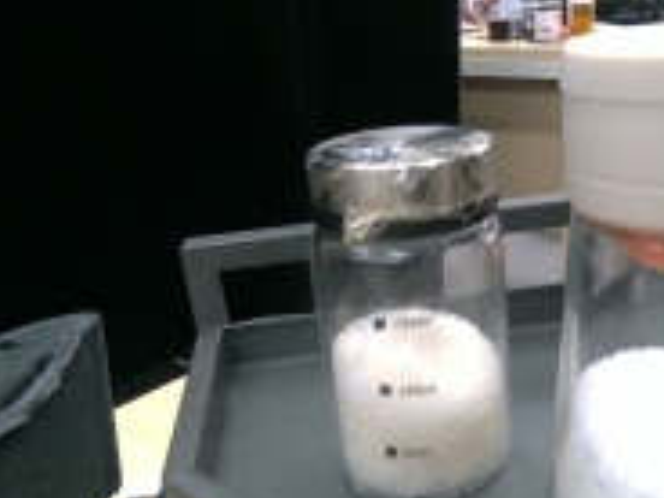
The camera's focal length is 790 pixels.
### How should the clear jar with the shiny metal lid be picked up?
Grip it firmly but gently around its body and keep it upright.

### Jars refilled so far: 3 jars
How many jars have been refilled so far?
3 jars

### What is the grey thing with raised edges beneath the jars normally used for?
Holding and carrying items

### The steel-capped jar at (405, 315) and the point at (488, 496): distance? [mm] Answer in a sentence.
Measured in 3D, the distance from the steel-capped jar at (405, 315) to the point at (488, 496) is 68 mm.

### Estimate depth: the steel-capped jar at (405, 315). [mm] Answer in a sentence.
From where the picture was taken, the steel-capped jar at (405, 315) is about 223 mm away.

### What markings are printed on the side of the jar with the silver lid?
Dark squares with volume labels

